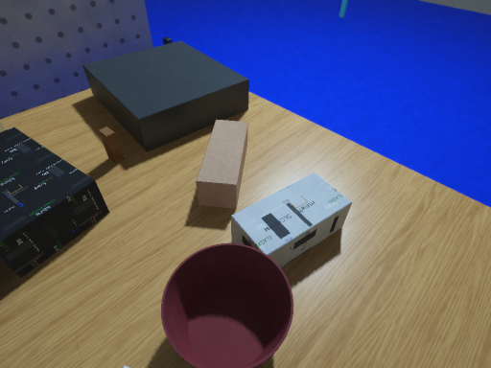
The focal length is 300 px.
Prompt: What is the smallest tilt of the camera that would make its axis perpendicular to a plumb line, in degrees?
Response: 45

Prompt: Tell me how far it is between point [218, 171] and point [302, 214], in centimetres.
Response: 12

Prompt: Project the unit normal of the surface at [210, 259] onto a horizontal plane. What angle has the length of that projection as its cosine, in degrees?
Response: 11

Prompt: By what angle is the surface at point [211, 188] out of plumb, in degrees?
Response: 1

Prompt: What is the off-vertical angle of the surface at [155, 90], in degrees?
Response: 90

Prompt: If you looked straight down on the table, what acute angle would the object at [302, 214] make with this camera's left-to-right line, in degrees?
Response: 35

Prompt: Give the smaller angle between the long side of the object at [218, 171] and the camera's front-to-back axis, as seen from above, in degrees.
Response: 5

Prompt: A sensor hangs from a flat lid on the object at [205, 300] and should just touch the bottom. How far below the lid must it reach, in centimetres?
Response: 5

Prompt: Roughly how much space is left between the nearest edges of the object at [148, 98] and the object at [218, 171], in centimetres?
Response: 5

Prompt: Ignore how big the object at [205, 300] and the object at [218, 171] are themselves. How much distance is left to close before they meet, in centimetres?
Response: 9

